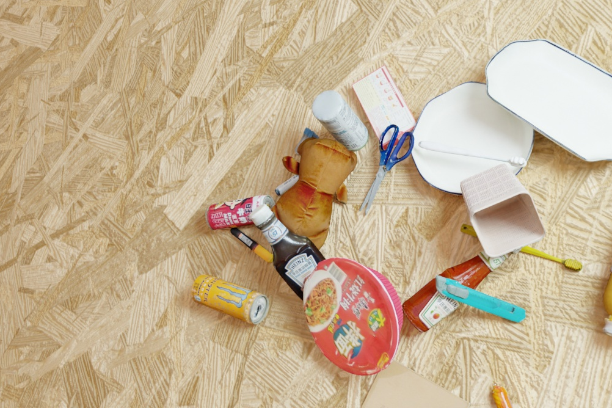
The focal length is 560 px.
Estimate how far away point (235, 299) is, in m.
1.020
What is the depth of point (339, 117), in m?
0.988
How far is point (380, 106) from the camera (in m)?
1.045
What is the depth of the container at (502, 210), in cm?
84.7
